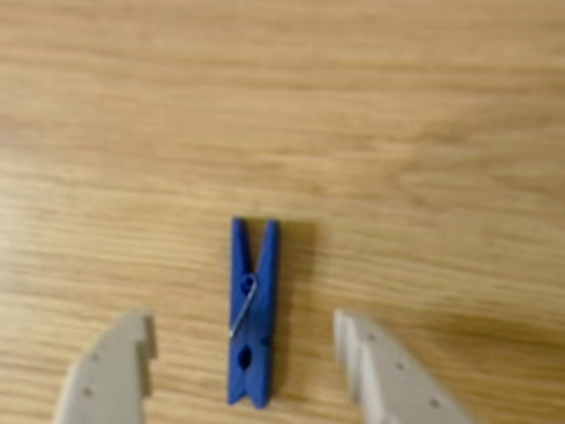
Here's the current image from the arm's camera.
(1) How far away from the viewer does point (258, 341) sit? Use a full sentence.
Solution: Point (258, 341) lies at roughly 154 mm from the camera.
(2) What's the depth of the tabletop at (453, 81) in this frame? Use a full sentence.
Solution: The tabletop at (453, 81) sits 160 mm from the camera.
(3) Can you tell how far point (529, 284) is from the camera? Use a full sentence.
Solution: Measured from the camera, point (529, 284) is 152 mm away.
